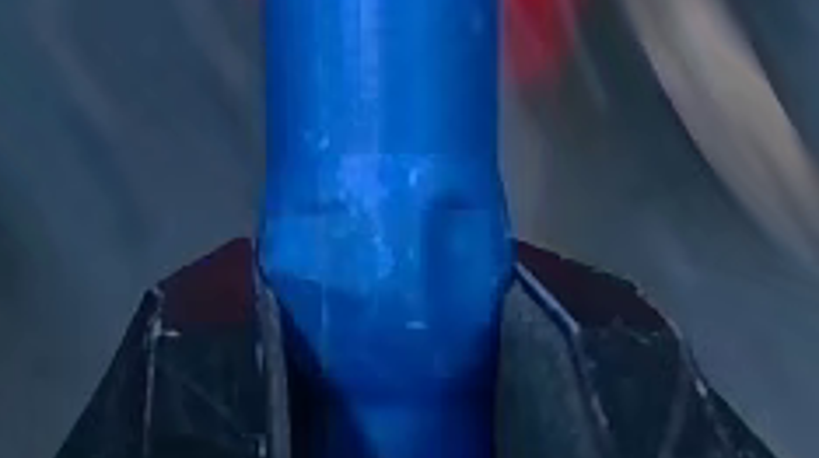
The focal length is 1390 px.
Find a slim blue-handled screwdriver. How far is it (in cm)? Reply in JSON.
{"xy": [379, 36], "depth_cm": 9.5}
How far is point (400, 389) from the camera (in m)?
0.091
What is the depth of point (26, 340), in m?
0.262
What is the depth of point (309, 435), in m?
0.093
